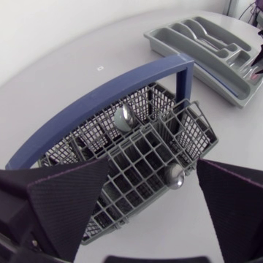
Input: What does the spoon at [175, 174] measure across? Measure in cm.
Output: 2.0 centimeters.
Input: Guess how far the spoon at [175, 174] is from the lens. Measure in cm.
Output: 16.2 centimeters.
